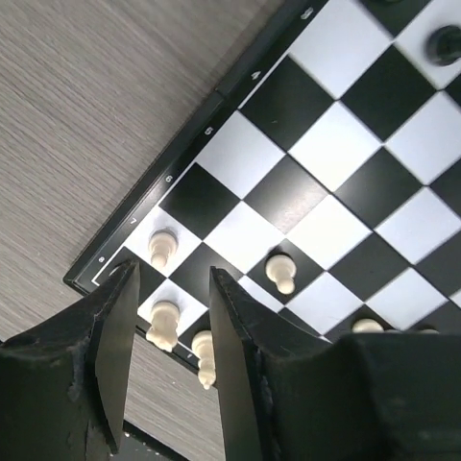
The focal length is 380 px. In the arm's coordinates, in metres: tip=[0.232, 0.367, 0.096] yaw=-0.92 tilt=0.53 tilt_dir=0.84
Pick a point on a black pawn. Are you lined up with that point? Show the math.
Black pawn: pixel (449, 43)
Where the gripper would land: (185, 225)
Gap right in the image ≈ 0.110 m
Gap up in the image ≈ 0.088 m
Image right, in the arm's axes = (cos(yaw), sin(yaw)) = (cos(-0.92), sin(-0.92)) = (0.606, -0.796)
Image up, in the arm's axes = (-sin(yaw), cos(yaw)) = (0.796, 0.606)
Move = gap right × image right + gap up × image up = 0.110 × (0.606, -0.796) + 0.088 × (0.796, 0.606) = (0.137, -0.034) m
Target = tip + move = (0.232, 0.367) + (0.137, -0.034) = (0.369, 0.333) m
Distance to move = √(0.137² + (-0.034)²) = 0.141 m
Lined up (within 0.02 m)? 0.141 ≥ 0.02, so no
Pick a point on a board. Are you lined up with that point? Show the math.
Board: pixel (334, 153)
Where the gripper would land: (185, 225)
Gap right in the image ≈ 0.073 m
Gap up in the image ≈ 0.041 m
Image right, in the arm's axes = (cos(yaw), sin(yaw)) = (cos(-0.92), sin(-0.92)) = (0.606, -0.796)
Image up, in the arm's axes = (-sin(yaw), cos(yaw)) = (0.796, 0.606)
Move = gap right × image right + gap up × image up = 0.073 × (0.606, -0.796) + 0.041 × (0.796, 0.606) = (0.077, -0.033) m
Target = tip + move = (0.232, 0.367) + (0.077, -0.033) = (0.309, 0.334) m
Distance to move = √(0.077² + (-0.033)²) = 0.084 m
Lined up (within 0.02 m)? 0.084 ≥ 0.02, so no
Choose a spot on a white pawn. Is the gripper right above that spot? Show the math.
White pawn: pixel (202, 346)
Where the gripper would land: (185, 225)
Gap right in the image ≈ 0.011 m
Gap up in the image ≈ -0.074 m
Image right, in the arm's axes = (cos(yaw), sin(yaw)) = (cos(-0.92), sin(-0.92)) = (0.606, -0.796)
Image up, in the arm's axes = (-sin(yaw), cos(yaw)) = (0.796, 0.606)
Move = gap right × image right + gap up × image up = 0.011 × (0.606, -0.796) + (-0.074) × (0.796, 0.606) = (-0.052, -0.054) m
Target = tip + move = (0.232, 0.367) + (-0.052, -0.054) = (0.180, 0.313) m
Distance to move = √((-0.052)² + (-0.054)²) = 0.075 m
Lined up (within 0.02 m)? 0.075 ≥ 0.02, so no
